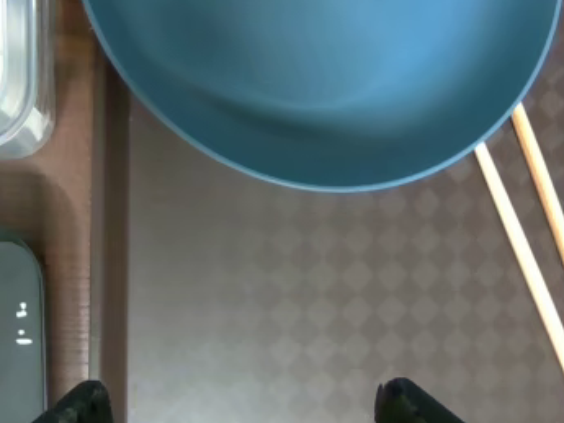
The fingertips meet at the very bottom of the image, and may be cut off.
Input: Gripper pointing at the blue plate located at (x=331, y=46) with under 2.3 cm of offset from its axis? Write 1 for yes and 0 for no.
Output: 0
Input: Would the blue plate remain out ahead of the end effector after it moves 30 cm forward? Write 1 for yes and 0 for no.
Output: 0
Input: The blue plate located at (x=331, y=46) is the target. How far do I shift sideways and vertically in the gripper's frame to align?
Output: right by 4.1 cm, then up by 3.5 cm
